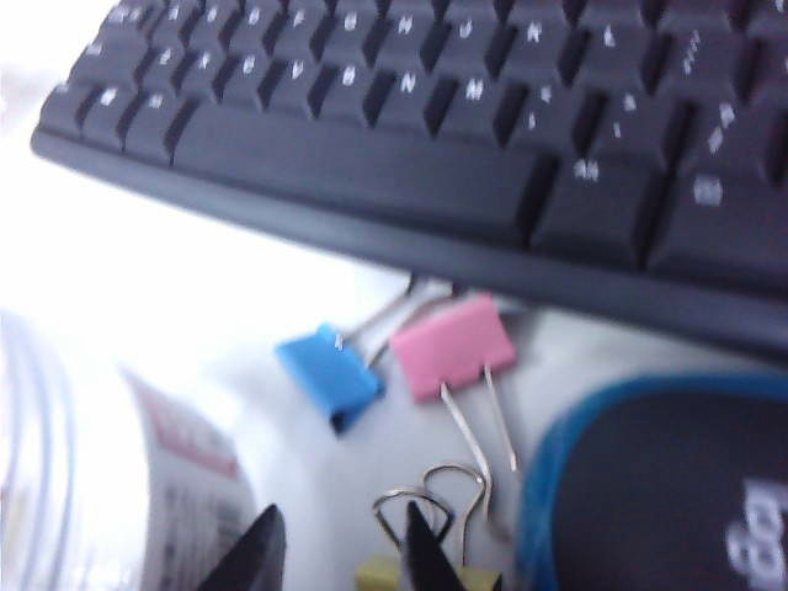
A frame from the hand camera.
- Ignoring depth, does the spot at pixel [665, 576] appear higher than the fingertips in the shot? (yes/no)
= no
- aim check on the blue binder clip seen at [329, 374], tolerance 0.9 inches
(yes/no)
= yes
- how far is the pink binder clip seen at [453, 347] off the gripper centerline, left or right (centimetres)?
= right: 2.0
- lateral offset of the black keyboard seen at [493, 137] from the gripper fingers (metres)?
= right: 0.030
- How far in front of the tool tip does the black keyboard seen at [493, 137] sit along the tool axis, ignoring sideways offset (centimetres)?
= 7.4
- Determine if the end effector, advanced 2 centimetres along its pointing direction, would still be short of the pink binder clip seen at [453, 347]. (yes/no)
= yes
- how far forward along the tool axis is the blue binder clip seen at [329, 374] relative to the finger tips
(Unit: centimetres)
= 4.0
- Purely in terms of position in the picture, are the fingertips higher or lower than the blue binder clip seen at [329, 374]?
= lower
